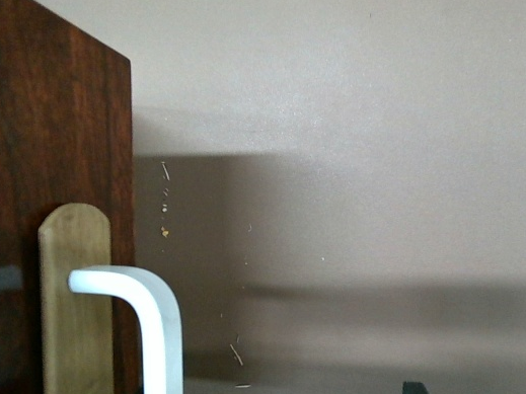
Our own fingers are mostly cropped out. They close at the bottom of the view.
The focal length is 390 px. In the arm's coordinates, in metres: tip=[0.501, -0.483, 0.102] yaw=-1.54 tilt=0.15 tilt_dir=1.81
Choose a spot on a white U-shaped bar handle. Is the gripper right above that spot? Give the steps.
White U-shaped bar handle: pixel (148, 293)
Going straight down, the gripper lands at: (321, 312)
Offset right in the image ~ -0.032 m
Offset up in the image ~ 0.052 m
Image right, in the arm's axes = (cos(yaw), sin(yaw)) = (cos(-1.54), sin(-1.54)) = (0.031, -1.000)
Image up, in the arm's axes = (-sin(yaw), cos(yaw)) = (1.000, 0.031)
Move = offset right * image right + offset up * image up = -0.032 * (0.031, -1.000) + 0.052 * (1.000, 0.031) = (0.051, 0.034) m
Goal = tip + move = (0.501, -0.483) + (0.051, 0.034) = (0.552, -0.449) m
Distance to move = sqrt(0.051**2 + 0.034**2) = 0.061 m
Lined up (within 0.02 m)? 0.061 >= 0.02, so no
